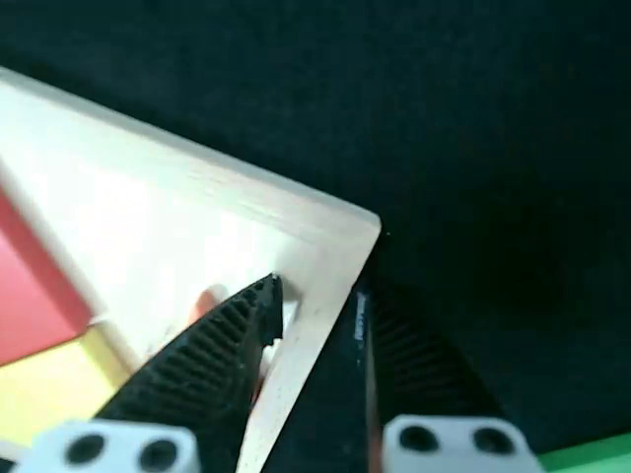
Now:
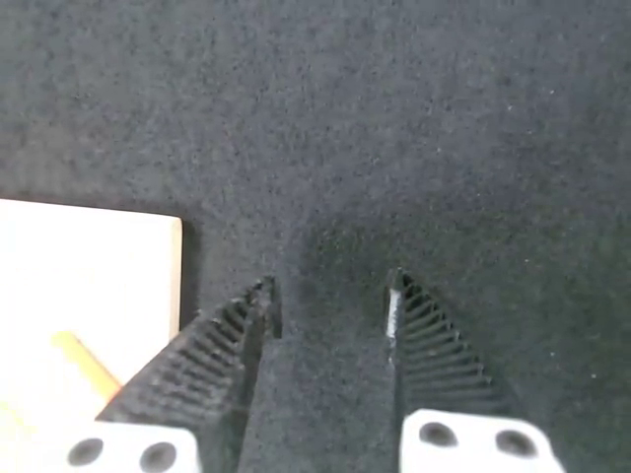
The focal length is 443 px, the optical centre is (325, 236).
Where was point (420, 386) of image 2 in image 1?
on the gripper
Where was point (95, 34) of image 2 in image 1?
out of view
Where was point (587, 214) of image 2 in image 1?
out of view
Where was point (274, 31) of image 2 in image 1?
out of view
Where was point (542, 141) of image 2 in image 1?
out of view
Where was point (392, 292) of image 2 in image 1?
on the gripper
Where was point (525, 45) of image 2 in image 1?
out of view
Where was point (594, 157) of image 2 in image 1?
out of view
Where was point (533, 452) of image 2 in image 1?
on the gripper
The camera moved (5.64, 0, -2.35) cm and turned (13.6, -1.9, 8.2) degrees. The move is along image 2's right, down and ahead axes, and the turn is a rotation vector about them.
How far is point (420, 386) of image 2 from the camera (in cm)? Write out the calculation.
Match in image 1: it moves with the camera, so can't triangulate
Depth by eye ≈ 8.7 cm
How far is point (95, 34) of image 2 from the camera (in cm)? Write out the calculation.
Match in image 1: out of view, so can't triangulate
Depth by eye ≈ 13.0 cm
